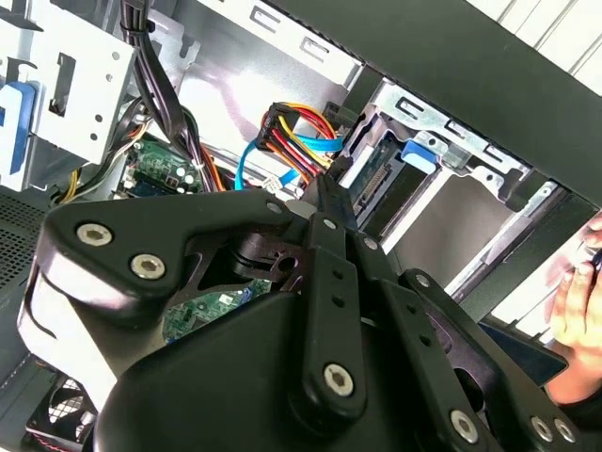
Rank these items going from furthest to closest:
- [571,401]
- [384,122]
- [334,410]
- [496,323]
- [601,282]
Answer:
1. [571,401]
2. [496,323]
3. [601,282]
4. [384,122]
5. [334,410]

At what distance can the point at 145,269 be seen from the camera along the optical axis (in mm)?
70

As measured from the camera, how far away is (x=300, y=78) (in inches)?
12.41

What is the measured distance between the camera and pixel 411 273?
0.121 m

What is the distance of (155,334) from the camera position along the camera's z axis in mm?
73

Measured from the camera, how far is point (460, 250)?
24.5 centimetres

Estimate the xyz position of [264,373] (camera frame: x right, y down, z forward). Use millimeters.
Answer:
(-6, 27, 68)

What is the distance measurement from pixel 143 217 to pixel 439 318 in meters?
0.086

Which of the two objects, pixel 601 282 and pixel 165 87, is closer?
pixel 165 87

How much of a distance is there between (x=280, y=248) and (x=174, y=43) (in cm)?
20.2

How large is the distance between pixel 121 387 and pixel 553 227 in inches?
7.66

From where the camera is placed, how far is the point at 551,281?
40.7cm

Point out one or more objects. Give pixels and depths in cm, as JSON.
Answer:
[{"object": "disk", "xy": [384, 174], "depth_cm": 19.3}]

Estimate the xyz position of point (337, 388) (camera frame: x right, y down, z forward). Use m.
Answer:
(0.006, 0.028, 0.063)

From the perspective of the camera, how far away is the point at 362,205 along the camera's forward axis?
202mm

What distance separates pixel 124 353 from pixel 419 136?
0.503 ft

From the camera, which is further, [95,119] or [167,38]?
[167,38]

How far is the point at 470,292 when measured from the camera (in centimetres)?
20.0
